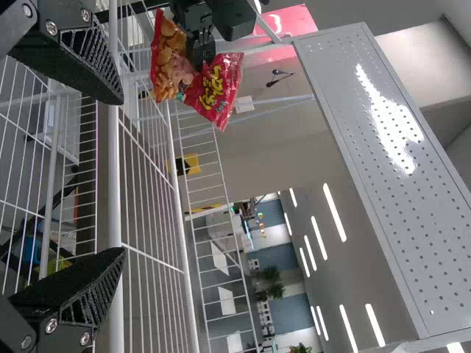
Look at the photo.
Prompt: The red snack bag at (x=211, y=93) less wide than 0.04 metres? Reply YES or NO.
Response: NO

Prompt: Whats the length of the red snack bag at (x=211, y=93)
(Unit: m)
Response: 0.140

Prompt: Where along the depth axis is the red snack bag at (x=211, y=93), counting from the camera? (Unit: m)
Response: 0.613

